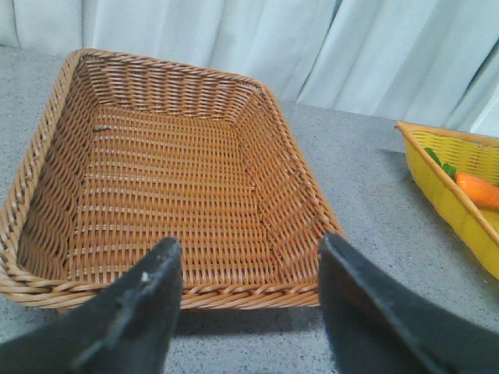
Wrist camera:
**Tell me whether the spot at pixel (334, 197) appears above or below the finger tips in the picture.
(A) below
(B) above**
B

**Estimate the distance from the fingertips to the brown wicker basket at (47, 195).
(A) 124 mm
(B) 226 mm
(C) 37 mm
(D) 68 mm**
B

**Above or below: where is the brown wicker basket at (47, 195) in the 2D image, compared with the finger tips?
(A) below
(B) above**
B

